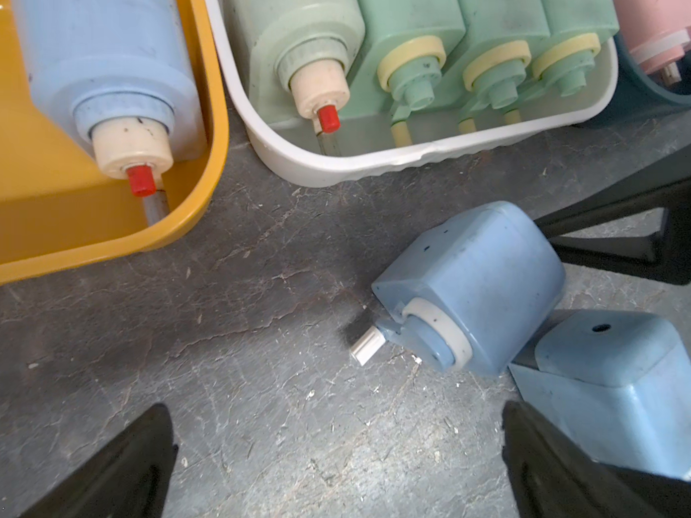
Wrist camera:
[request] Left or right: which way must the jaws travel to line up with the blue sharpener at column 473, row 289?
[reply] right
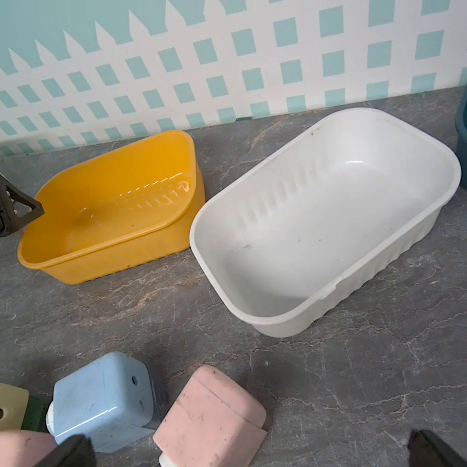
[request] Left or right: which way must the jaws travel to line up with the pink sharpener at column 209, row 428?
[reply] left
